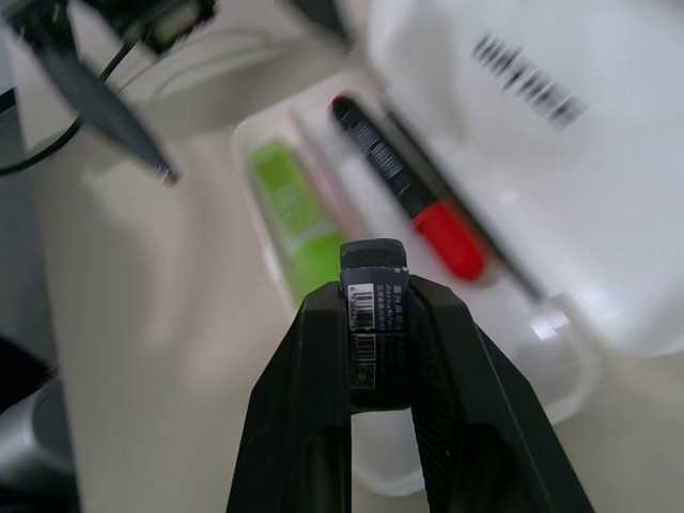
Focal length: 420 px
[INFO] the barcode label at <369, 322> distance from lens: 8.4 cm.
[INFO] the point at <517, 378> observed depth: 6.4 cm.
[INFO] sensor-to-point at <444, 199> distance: 19.1 cm.
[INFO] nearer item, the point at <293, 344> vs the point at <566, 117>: The point at <293, 344>.
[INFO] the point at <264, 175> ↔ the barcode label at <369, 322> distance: 15.8 cm.
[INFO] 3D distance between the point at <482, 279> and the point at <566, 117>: 6.9 cm.
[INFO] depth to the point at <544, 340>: 15.6 cm.
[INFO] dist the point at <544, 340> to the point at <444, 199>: 7.3 cm.
